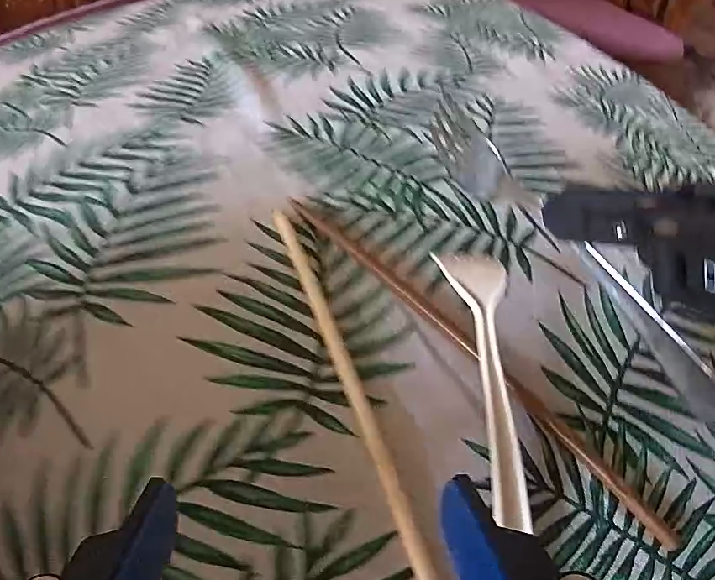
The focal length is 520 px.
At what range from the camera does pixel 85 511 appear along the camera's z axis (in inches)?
5.21

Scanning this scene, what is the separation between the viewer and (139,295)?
192 mm

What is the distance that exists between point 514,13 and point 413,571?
0.55 m

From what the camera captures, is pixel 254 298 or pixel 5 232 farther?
pixel 5 232

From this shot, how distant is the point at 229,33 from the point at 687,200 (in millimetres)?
379

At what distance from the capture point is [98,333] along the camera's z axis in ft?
0.59

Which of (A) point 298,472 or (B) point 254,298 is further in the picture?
(B) point 254,298

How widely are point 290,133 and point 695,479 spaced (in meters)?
0.25

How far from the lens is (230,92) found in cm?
31.1

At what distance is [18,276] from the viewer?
19.7 cm

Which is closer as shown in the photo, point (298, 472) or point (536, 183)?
point (298, 472)

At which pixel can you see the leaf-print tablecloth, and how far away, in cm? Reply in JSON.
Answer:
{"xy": [159, 222], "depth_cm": 22.3}

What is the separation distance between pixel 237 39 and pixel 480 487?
382 millimetres

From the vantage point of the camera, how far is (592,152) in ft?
0.95

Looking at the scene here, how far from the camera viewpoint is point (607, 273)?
0.695ft

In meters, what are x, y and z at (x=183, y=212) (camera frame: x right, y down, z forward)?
(-0.079, -0.037, 0.227)

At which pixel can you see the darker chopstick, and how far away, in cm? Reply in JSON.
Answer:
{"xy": [433, 315], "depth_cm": 19.0}

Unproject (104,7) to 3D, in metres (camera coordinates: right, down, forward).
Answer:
(-0.491, -0.599, 0.851)

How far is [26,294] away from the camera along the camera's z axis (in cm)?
19.1

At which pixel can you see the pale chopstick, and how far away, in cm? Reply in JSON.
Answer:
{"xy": [377, 457], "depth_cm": 15.3}
